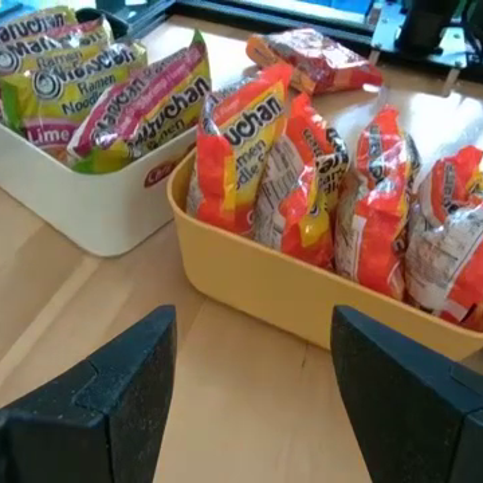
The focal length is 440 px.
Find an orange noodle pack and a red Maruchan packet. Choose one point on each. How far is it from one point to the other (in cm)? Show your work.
Orange noodle pack: at (317, 173), depth: about 23.7 cm
Red Maruchan packet: at (332, 69), depth: about 49.9 cm
Offset in the image plane: about 18.4 cm
Depth offset = 49.9 - 23.7 = 26.2 cm
Straight-line distance = sqrt(offset in the image plane^2 + depth offset^2) = sqrt(18.4^2 + 26.2^2) = 32.0 cm
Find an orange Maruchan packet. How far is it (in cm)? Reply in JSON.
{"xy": [463, 252], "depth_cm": 21.2}
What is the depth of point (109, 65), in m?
0.321
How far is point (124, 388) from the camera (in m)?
0.065
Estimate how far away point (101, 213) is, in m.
0.284
